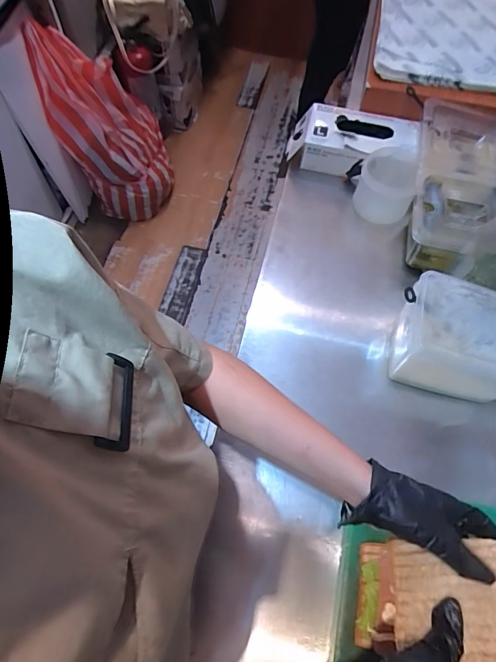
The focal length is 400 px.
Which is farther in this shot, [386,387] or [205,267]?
[205,267]

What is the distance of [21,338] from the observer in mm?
215

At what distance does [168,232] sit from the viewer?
171.8 centimetres

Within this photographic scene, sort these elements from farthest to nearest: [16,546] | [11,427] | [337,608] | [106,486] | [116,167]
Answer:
1. [116,167]
2. [337,608]
3. [106,486]
4. [11,427]
5. [16,546]

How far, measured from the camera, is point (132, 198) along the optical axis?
1627mm

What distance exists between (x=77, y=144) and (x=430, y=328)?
1490 mm

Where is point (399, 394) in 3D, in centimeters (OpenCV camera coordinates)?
(26.6, 11.0, 70.1)

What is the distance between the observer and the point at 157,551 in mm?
245

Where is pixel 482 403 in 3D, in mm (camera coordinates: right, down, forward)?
(336, 104, 572)

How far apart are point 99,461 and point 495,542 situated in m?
0.345

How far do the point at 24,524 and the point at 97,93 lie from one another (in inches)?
64.89

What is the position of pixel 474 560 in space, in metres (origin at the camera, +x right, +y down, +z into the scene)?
(0.193, 0.195, 0.340)

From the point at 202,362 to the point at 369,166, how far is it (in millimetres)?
520

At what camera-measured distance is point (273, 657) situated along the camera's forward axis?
45.2cm

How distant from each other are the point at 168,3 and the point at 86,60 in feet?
1.339

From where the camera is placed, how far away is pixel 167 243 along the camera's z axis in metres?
1.700

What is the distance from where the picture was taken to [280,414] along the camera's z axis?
0.377 m

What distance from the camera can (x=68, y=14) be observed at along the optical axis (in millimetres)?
1409

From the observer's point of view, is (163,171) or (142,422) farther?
(163,171)

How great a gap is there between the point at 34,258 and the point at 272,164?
1815 millimetres

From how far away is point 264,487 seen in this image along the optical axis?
522 millimetres

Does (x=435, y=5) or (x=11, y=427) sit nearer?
(x=11, y=427)

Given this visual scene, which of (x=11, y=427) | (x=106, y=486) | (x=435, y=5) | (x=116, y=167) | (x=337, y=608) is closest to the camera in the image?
(x=11, y=427)
